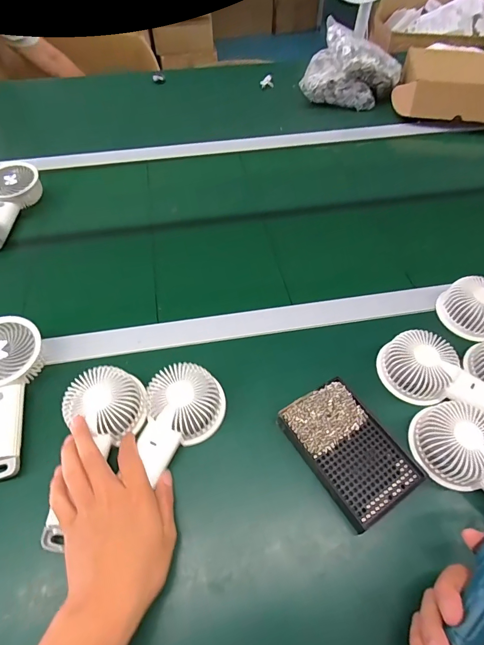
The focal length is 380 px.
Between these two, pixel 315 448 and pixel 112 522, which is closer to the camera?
pixel 112 522

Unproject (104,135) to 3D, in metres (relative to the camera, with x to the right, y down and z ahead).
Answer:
(-0.389, -0.528, 1.062)

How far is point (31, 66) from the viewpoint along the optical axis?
4.069 feet

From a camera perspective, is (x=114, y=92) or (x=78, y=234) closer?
(x=78, y=234)

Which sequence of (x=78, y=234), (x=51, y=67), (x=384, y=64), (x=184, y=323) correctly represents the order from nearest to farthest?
(x=184, y=323)
(x=78, y=234)
(x=384, y=64)
(x=51, y=67)

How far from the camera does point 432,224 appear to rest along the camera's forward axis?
1104 mm

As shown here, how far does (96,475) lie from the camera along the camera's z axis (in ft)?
1.155

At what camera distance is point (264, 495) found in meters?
0.397

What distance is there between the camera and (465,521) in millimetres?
376

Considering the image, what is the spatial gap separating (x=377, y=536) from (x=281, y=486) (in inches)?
4.05

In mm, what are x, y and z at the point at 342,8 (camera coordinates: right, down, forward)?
(320, -1002, 1197)

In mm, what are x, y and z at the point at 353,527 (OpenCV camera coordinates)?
(109, 201, 368)

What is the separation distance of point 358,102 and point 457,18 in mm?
1111

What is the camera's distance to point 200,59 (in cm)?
207.7

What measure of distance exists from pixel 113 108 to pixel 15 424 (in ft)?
3.063

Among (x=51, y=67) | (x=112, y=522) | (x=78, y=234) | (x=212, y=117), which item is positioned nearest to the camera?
(x=112, y=522)

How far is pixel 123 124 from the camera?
41.24 inches

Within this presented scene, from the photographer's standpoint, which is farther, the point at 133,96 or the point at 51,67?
the point at 51,67

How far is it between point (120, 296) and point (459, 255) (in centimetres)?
111.9

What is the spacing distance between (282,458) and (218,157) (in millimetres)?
587

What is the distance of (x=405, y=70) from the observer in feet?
2.836

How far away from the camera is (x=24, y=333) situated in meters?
0.456

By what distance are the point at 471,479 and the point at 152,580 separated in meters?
0.315
